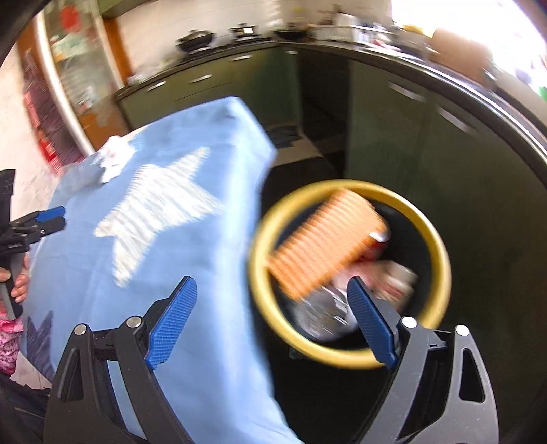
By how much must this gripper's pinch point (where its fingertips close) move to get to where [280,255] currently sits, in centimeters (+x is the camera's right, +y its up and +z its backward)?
(0.9, 0.2, -10.0)

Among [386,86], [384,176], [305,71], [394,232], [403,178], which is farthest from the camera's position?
[305,71]

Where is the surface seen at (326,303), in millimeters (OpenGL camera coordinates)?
(58, -83, -203)

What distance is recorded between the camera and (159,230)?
8.31 inches

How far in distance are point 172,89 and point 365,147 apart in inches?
53.34

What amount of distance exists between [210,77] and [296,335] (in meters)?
1.609

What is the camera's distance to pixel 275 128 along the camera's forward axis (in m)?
1.678

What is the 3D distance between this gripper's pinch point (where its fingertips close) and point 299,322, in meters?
0.108

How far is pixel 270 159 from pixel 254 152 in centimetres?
5.5

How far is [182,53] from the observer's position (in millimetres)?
1244

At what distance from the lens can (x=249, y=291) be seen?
0.203 meters

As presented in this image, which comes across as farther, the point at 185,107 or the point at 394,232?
the point at 185,107

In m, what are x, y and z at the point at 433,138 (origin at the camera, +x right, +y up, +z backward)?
(0.426, 0.224, -0.398)

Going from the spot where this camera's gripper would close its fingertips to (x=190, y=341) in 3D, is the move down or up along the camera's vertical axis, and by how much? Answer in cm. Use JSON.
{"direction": "down", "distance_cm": 5.4}

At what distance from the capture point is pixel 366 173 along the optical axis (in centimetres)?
82.6

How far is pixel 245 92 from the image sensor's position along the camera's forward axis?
1.352m

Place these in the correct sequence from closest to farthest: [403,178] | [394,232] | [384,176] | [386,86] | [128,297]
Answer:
[128,297] < [394,232] < [386,86] < [403,178] < [384,176]

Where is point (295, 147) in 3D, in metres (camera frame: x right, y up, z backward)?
(0.181, 0.574, -1.495)

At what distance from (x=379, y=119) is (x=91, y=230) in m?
0.837

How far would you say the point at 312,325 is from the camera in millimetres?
201

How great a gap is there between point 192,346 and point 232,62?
1616 millimetres

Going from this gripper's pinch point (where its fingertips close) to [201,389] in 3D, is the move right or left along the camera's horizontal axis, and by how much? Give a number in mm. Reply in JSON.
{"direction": "left", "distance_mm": 51}

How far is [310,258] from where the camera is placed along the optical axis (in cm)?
21.9

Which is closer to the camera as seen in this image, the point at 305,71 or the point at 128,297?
the point at 128,297

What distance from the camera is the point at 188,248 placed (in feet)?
0.622

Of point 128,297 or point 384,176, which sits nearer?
point 128,297

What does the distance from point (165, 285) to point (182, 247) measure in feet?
0.137
